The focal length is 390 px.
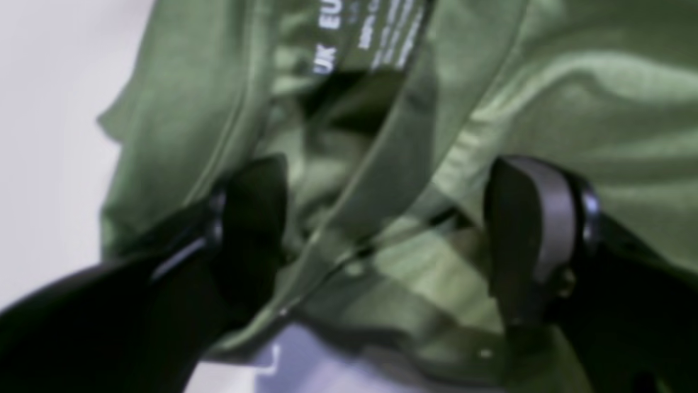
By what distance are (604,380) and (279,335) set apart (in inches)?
3.63

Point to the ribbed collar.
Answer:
(390, 161)

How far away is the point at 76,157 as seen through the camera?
0.523ft

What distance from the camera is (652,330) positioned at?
0.186 ft

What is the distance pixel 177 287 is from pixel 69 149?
11.9 cm

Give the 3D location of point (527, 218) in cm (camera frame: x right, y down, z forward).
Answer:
(3.8, 0.5, 7.8)

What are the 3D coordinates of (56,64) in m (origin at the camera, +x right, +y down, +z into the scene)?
(-0.111, -0.050, 0.163)

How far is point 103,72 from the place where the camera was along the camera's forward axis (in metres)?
0.156

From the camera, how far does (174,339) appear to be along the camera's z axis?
0.241 feet

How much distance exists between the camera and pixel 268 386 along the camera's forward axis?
133 millimetres

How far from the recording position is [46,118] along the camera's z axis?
0.538 ft

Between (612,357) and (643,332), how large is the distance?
0.010m

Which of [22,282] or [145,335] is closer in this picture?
[145,335]

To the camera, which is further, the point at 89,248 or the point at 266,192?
the point at 89,248

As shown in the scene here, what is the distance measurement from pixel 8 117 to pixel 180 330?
0.149m

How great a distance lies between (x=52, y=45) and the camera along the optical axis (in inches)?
6.47

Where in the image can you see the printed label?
(369,22)

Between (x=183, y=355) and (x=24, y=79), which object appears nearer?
(x=183, y=355)

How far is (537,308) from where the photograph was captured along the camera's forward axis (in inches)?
3.08
